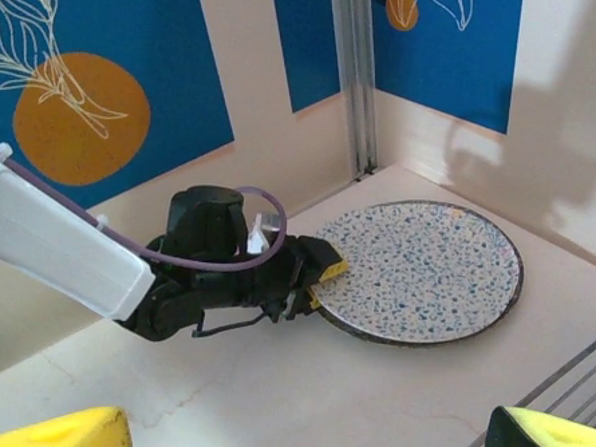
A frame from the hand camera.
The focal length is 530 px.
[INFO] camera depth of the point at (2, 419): 596 millimetres
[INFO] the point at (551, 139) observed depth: 644 millimetres
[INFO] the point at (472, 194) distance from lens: 796 millimetres
